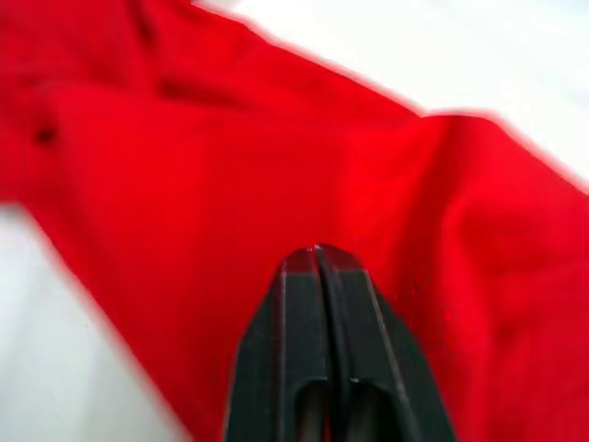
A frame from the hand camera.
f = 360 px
The range from the camera to the surface at column 330, row 329 is 6 cm.
The distance between the lens and the surface at column 327, row 107 is 16 cm.
The camera depth at the surface at column 347, row 258 is 8 cm.
Between the surface at column 340, row 112 and the surface at column 342, row 328, the one closer to the camera is the surface at column 342, row 328.
